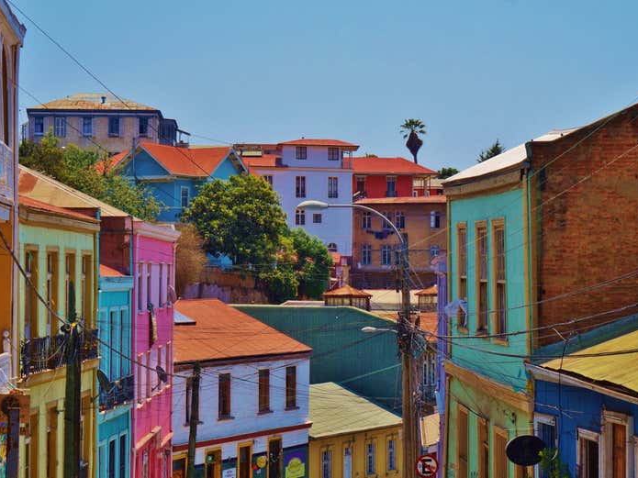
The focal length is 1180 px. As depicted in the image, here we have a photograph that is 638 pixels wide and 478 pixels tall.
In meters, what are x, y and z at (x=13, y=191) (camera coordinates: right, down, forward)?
(-4.85, -0.76, 18.76)

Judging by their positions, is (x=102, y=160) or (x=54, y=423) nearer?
(x=54, y=423)

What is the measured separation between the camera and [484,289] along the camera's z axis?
21543mm

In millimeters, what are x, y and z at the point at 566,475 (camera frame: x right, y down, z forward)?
(3573, 3414, 16958)

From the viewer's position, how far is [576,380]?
51.5 feet

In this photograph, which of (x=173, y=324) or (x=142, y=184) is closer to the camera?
(x=173, y=324)

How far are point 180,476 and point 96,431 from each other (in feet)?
41.0

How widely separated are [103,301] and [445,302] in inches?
326

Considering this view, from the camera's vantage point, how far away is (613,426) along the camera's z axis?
1577cm

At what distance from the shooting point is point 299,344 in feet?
152

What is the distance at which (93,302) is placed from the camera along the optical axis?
1074 inches

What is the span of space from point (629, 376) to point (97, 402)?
54.1 ft

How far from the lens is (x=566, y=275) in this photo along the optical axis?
1858 cm

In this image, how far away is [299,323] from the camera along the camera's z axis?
53.7m

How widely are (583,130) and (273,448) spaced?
90.8 ft

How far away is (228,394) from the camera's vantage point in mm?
42199

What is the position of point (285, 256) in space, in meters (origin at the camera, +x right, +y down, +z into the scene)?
(-1.88, 0.99, 67.28)

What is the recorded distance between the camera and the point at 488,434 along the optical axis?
2123 cm

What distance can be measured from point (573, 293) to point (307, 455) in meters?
28.1

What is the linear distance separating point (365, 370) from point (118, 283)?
24.2 meters

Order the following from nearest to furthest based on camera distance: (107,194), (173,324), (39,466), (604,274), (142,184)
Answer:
(604,274)
(39,466)
(173,324)
(107,194)
(142,184)

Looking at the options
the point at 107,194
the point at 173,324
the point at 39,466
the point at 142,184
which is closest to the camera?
the point at 39,466

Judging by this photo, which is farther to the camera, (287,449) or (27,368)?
(287,449)
